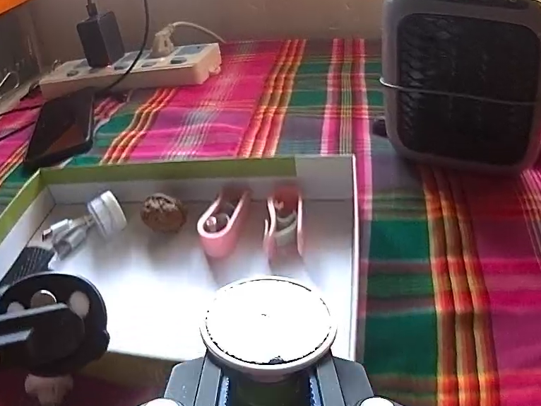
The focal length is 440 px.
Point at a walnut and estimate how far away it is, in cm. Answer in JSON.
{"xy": [165, 212], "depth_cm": 26.8}
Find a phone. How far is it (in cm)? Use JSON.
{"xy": [63, 129], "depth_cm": 42.1}
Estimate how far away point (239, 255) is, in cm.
26.0
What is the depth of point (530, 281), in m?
0.211
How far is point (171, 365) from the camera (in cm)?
17.2
